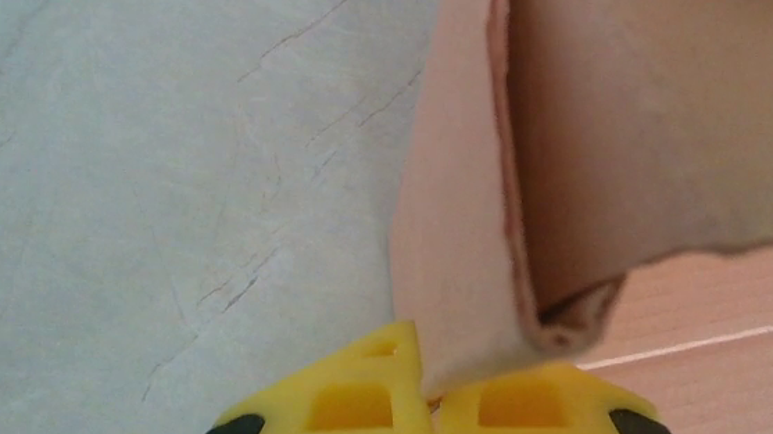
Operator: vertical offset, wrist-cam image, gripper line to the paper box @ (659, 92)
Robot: 0.05 meters up.
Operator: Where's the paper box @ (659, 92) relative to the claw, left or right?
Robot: Right.
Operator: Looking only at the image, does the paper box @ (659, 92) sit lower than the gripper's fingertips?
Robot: No.
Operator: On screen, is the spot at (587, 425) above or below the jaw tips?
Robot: Below.
